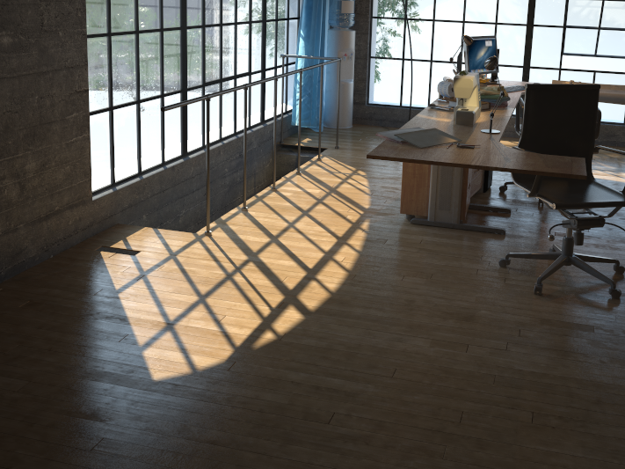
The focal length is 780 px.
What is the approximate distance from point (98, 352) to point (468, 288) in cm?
182

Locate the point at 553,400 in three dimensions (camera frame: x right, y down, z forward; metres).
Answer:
(0.90, 0.62, 2.93)

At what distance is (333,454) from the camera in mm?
2596

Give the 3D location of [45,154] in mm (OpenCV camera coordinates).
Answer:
(-1383, -419, 4088)

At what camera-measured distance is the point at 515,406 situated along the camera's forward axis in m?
2.89

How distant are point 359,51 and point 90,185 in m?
4.41

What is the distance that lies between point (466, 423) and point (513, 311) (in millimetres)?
1060

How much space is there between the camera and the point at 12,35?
3712 mm

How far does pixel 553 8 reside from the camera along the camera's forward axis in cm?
2002

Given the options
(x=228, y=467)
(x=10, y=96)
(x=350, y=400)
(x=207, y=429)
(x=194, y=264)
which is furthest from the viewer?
(x=194, y=264)

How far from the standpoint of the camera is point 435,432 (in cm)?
272

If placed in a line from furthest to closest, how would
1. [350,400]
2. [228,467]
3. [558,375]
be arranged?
1. [558,375]
2. [350,400]
3. [228,467]

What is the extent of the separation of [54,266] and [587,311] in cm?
269

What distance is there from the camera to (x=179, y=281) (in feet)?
13.1

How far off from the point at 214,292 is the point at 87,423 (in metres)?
1.19

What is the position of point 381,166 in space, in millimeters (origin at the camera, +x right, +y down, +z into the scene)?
(586, -571, 6508)

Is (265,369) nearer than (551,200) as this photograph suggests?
Yes

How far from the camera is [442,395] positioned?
295 centimetres

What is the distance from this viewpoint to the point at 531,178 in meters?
4.17

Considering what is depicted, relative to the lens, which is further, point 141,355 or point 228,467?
point 141,355

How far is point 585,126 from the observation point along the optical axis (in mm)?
4122

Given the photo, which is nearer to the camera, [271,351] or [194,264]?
[271,351]

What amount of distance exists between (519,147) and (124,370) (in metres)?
2.30
